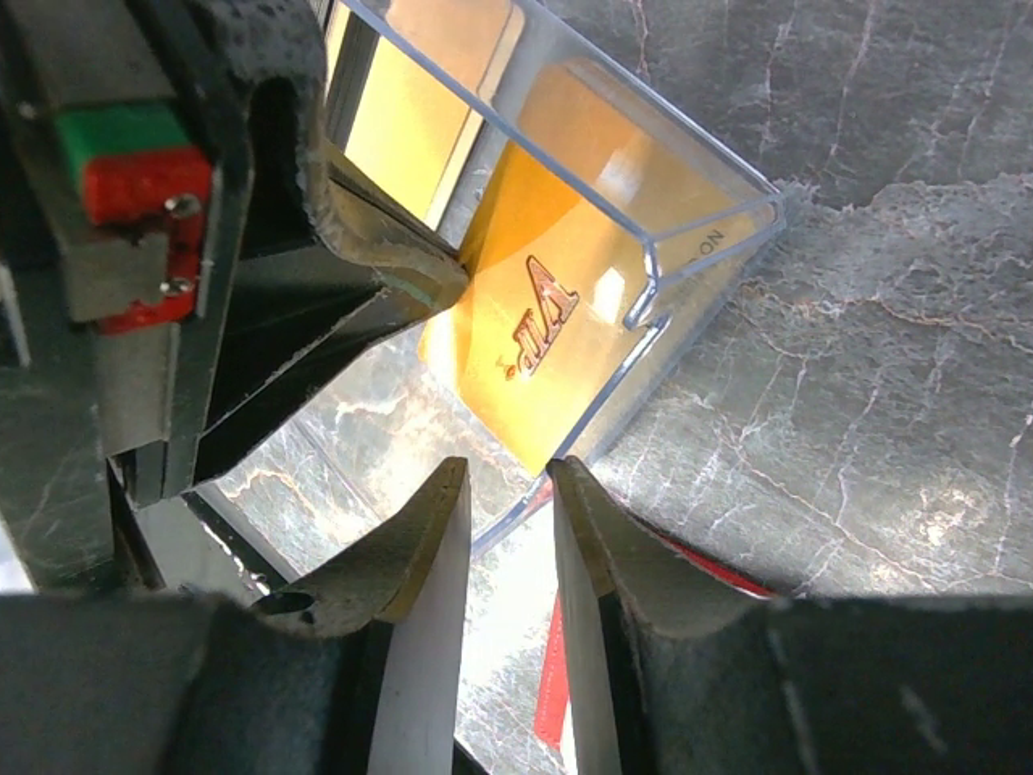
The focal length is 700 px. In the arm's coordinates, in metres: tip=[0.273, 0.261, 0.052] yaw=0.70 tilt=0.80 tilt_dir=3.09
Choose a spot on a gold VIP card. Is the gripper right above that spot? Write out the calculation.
Gold VIP card: pixel (533, 339)
Where the gripper would land: (569, 434)
Offset right in the picture ≈ -0.010 m
Offset up in the picture ≈ 0.022 m
Picture right, in the arm's axes = (cos(yaw), sin(yaw)) = (cos(0.70), sin(0.70)) = (0.765, 0.644)
Picture up, in the arm's axes = (-sin(yaw), cos(yaw)) = (-0.644, 0.765)
Move = offset right * picture right + offset up * picture up = -0.010 * (0.765, 0.644) + 0.022 * (-0.644, 0.765) = (-0.022, 0.010) m
Goal = tip + move = (0.273, 0.261) + (-0.022, 0.010) = (0.251, 0.271) m
Distance to move = sqrt((-0.022)^2 + 0.010^2) = 0.024 m
Lined up (within 0.02 m)? 0.024 >= 0.02, so no
